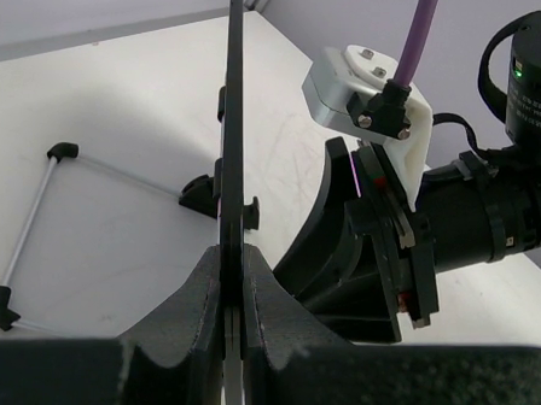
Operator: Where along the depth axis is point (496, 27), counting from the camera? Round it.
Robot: 29 in.
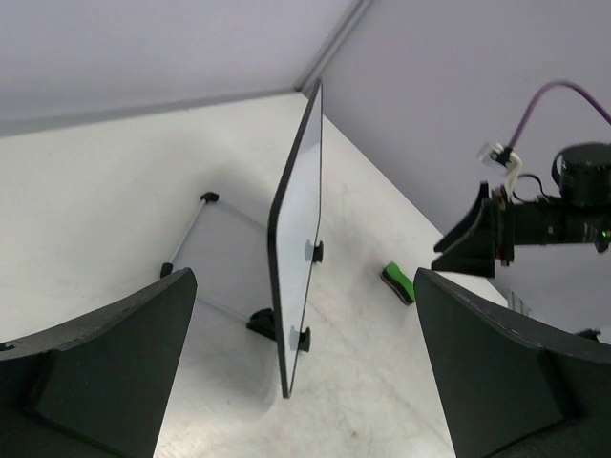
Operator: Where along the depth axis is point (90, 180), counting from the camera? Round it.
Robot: 15 in.
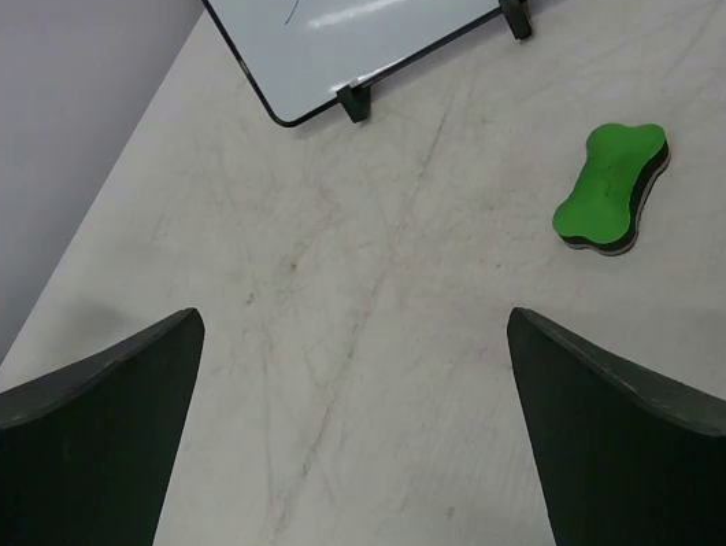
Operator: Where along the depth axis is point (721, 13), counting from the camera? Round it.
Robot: 12 in.
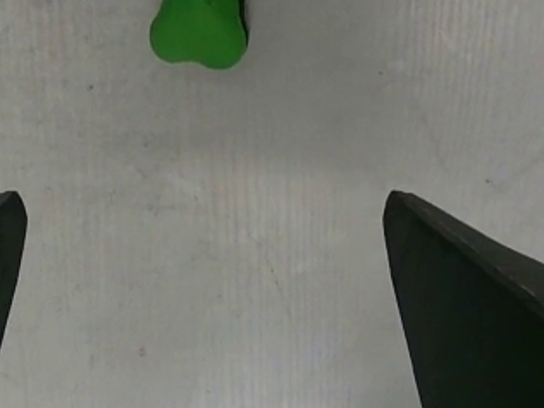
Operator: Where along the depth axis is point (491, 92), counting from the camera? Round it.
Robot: 11 in.
